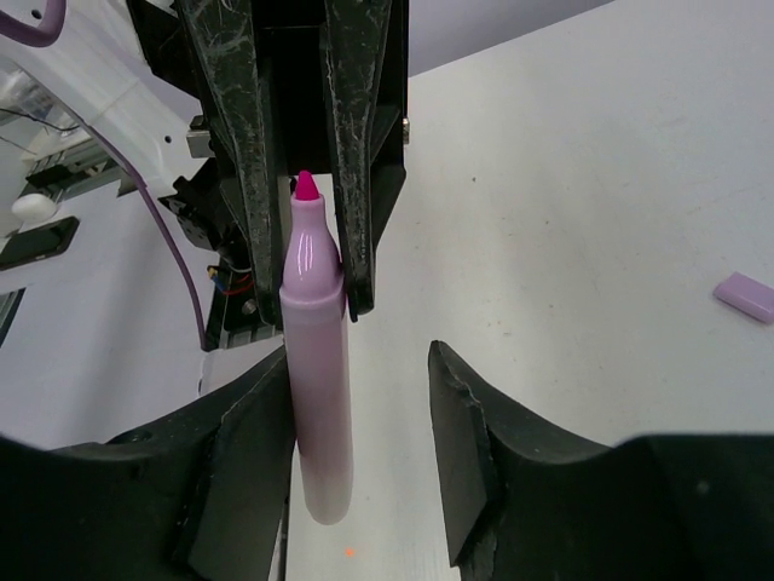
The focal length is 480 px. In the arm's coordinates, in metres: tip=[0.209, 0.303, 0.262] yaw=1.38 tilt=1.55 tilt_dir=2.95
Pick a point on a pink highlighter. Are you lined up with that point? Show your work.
Pink highlighter: pixel (312, 299)
Spot straight below the gripper: (367, 350)
Error right in the picture ≈ 0.005 m (as if seen from straight overhead; perspective puts the point's pixel left of the landing spot)
Error up in the picture ≈ -0.014 m (as if seen from straight overhead; perspective puts the point's pixel above the landing spot)
Picture right, in the arm's axes = (cos(yaw), sin(yaw)) = (cos(1.38), sin(1.38)) = (0.190, 0.982)
Picture up, in the arm's axes = (-sin(yaw), cos(yaw)) = (-0.982, 0.190)
Move = error right × picture right + error up × picture up = 0.005 × (0.190, 0.982) + (-0.014) × (-0.982, 0.190) = (0.015, 0.002) m
Target = tip + move = (0.209, 0.303) + (0.015, 0.002) = (0.224, 0.305) m
Length of the move = √(0.015² + 0.002²) = 0.015 m
Lined up (within 0.02 m)? 0.015 < 0.02, so yes
